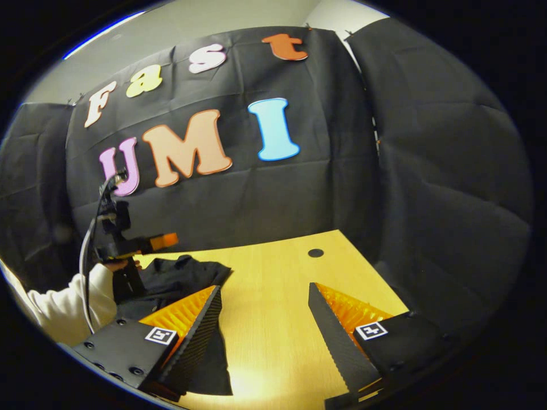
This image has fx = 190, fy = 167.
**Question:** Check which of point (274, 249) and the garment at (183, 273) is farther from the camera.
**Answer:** point (274, 249)

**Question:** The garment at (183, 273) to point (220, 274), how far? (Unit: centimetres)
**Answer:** 14.6 cm

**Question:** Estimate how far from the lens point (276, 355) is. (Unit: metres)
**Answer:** 0.226 m

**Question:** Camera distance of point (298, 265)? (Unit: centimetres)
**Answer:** 51.2 cm

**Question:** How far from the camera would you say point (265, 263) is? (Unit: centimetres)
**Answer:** 54.5 cm

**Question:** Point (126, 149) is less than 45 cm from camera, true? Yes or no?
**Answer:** no

